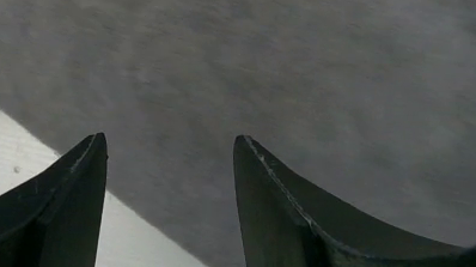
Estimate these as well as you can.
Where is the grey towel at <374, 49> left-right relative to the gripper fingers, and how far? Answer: 9.9 cm to the right, more or less.
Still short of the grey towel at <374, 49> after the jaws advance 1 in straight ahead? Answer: yep
